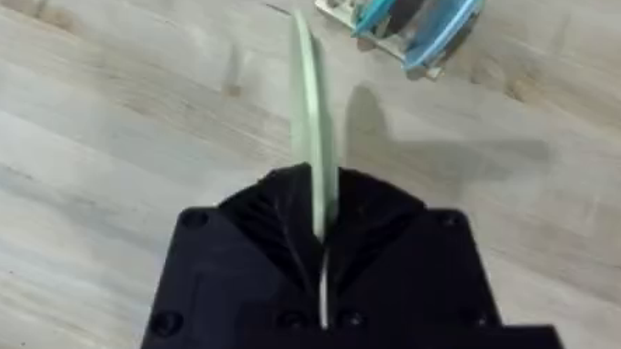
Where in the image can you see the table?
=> x=73, y=108
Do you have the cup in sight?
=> no
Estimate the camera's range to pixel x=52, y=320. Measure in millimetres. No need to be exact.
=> 483 millimetres
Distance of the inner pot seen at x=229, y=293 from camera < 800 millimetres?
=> not in frame
